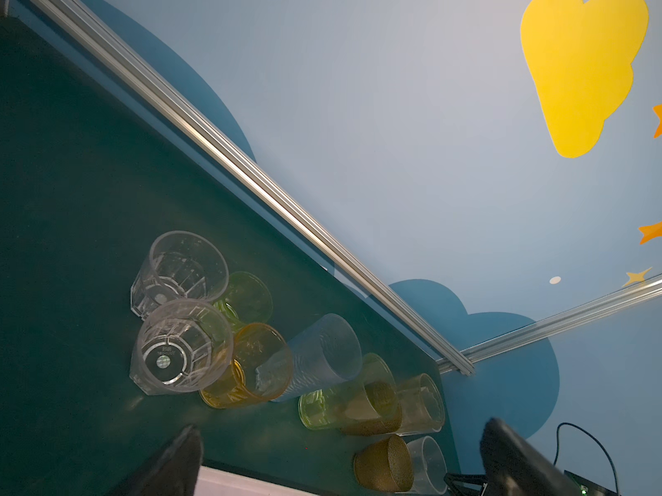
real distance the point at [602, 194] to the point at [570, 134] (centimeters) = 15.8
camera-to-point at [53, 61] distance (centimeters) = 41.4
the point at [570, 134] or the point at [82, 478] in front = point at [82, 478]
